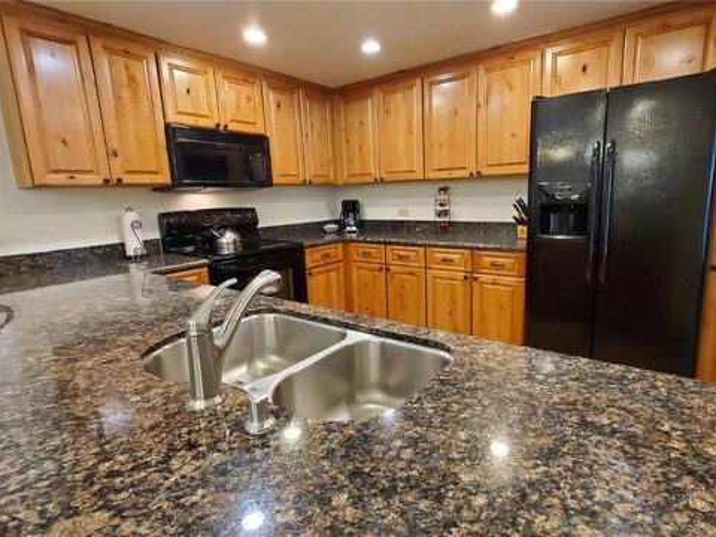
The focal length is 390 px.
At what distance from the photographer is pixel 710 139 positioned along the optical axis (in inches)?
66.2

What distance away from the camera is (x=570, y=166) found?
6.86 ft

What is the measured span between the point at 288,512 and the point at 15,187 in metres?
2.75

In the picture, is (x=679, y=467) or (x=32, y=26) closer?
(x=679, y=467)

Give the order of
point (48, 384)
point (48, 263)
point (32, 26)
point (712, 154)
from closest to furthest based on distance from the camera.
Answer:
point (48, 384) < point (712, 154) < point (32, 26) < point (48, 263)

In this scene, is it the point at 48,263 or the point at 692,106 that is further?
the point at 48,263

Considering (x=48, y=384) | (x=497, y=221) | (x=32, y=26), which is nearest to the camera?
(x=48, y=384)

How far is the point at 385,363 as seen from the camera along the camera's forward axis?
3.61 ft

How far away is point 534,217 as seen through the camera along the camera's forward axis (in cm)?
226

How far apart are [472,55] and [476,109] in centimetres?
37

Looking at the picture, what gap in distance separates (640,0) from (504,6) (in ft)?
2.39

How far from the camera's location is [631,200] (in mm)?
1912

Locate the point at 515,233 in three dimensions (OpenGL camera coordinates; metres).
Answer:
(1.27, 0.28, -3.03)

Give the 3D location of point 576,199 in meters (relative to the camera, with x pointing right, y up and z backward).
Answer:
(1.23, 0.39, -2.09)

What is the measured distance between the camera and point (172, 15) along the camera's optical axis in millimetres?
2215

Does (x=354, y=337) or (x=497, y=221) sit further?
(x=497, y=221)

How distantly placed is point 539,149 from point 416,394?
6.43ft

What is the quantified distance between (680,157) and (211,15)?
2538 millimetres

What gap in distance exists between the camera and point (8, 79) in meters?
2.15

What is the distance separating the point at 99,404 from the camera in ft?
2.60

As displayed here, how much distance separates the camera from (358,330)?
116cm

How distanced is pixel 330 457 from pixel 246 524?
0.14 metres

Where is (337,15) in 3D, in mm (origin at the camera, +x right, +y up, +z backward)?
(-102, 1414, -2208)
